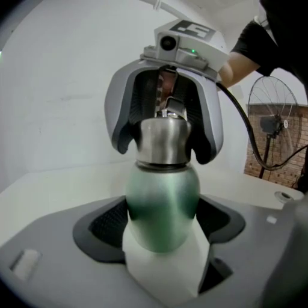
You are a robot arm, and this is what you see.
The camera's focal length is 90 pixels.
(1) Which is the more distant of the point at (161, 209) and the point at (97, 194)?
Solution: The point at (97, 194)
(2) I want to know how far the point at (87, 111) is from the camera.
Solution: 30.5 centimetres
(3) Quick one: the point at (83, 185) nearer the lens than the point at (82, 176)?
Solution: Yes
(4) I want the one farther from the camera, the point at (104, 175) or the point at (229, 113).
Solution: The point at (229, 113)
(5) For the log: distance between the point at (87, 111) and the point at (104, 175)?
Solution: 26.4 centimetres
